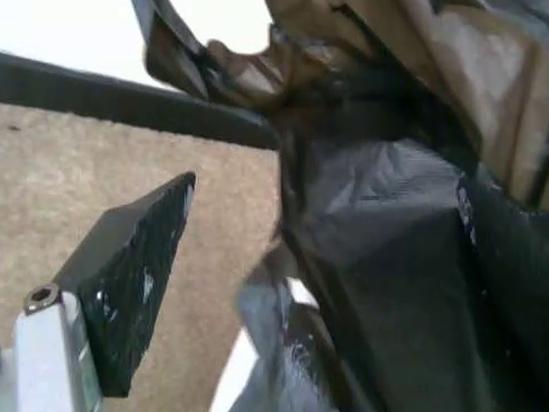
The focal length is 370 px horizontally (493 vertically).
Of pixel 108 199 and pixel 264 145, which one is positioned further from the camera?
pixel 264 145

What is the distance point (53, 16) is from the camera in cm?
40.3

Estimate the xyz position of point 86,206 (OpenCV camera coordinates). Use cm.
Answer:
(-21.3, 0.0, 42.4)

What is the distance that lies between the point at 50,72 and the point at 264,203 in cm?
29.4

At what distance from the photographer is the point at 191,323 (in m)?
0.41

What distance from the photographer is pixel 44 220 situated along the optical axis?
39.7 cm

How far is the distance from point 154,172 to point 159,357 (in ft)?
0.62

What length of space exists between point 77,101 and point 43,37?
68 millimetres

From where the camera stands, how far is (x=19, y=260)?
36.7 cm

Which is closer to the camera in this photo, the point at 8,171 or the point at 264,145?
the point at 8,171

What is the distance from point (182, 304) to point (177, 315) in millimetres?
12

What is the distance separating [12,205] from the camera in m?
0.39

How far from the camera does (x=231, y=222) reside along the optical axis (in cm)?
50.0

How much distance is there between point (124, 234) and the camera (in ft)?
0.31

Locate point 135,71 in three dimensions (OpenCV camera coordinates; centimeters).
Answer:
(-17.6, -12.9, 46.7)

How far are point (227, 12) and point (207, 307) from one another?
0.891 ft

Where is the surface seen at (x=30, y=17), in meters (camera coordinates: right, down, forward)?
(-0.261, -0.152, 0.398)

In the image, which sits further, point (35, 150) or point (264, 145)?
point (264, 145)

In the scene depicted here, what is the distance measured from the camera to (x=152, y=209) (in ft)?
0.35

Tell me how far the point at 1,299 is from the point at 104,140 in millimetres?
186

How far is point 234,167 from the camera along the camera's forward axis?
551 millimetres
